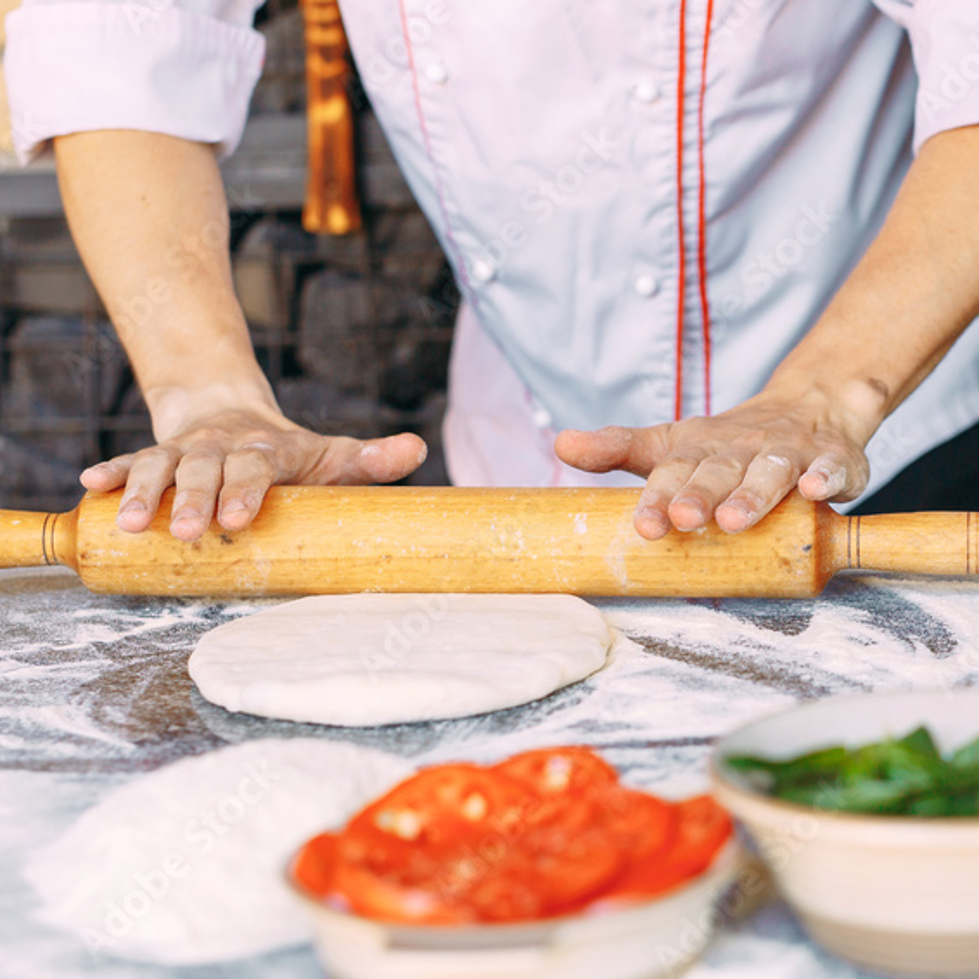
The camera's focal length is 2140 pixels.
Question: Which of the wooden rolling pin at (x=452, y=547) or the beige ceramic bowl at (x=959, y=860) is the shorter distance from the camera?
Answer: The beige ceramic bowl.

Question: Looking at this photo, what's the depth of the bowl of red tomato sauce at (x=516, y=893)? Round it.
Answer: 58 centimetres.

